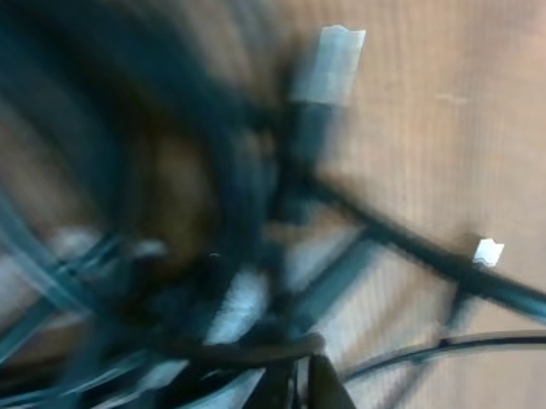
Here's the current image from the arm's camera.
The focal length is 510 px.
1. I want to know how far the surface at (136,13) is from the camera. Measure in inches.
2.9 inches
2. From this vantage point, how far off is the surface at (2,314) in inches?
3.6 inches
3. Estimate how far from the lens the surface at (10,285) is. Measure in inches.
3.5 inches
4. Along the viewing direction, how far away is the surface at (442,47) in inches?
4.1 inches
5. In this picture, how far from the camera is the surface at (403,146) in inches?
4.5 inches
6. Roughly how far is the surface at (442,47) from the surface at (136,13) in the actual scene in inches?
2.5 inches
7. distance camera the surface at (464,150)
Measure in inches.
4.9 inches
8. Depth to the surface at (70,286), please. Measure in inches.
3.6 inches
